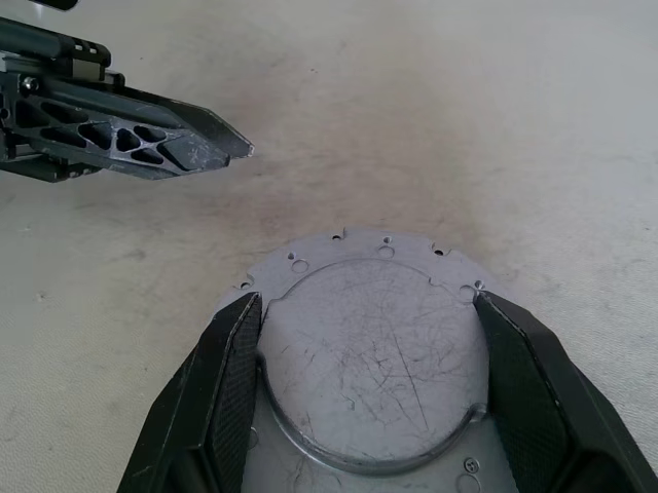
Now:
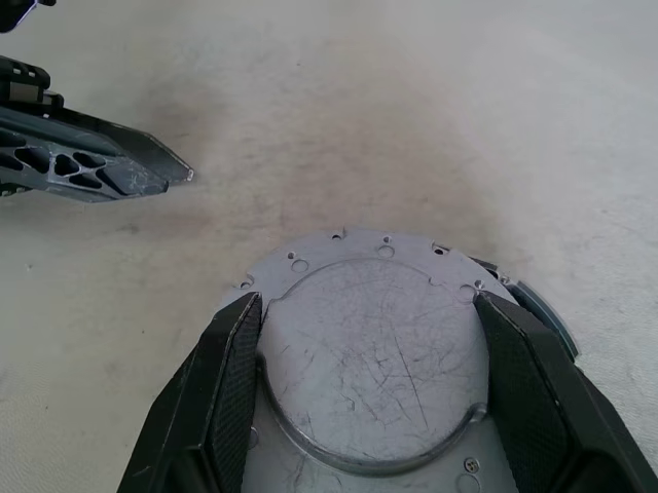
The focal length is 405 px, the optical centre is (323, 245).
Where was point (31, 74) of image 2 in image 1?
[92, 51]
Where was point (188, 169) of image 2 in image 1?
[249, 145]
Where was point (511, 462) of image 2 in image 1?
on the gripper
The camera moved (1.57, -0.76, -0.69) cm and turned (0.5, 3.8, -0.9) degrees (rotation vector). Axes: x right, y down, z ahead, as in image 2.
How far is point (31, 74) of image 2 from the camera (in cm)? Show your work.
Match in image 1: (92, 51)
Lens distortion: small
Corrected for the turn = (92, 51) rotated by (-0.5, -3.8, 0.9) degrees = (59, 43)
Shift in y = 43 − 74 = -31 px
Pixels from centre = 43 − 245 = -202 px
Depth = (focal length × move down − pixels from centre × move ahead) / shift = (405 × (-0.76) − (-202) × (-0.69)) / (-31) = (-307.8 − 139.38) / (-31) = -447.18 / (-31) = 14.4 cm
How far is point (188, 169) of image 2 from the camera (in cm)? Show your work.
Match in image 1: (249, 145)
Lens distortion: small
Corrected for the turn = (249, 145) rotated by (-0.5, -3.8, 0.9) degrees = (223, 146)
Shift in x = 223 − 188 = 35 px
Pixels from centre = 223 − 323 = -100 px
Depth = (focal length × move right − pixels from centre × move ahead) / shift = (405 × 1.57 − (-100) × (-0.69)) / 35 = (635.85 − 69) / 35 = 566.85 / 35 = 16.2 cm
